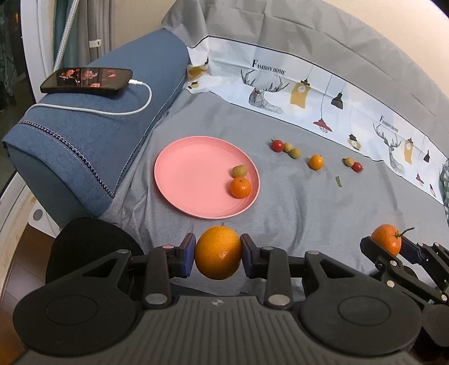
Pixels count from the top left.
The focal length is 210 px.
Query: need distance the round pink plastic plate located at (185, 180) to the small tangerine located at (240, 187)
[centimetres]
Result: The distance is about 10.1 cm.
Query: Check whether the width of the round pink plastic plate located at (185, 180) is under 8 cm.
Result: No
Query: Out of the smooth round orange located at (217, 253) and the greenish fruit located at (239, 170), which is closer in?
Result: The smooth round orange is the nearer one.
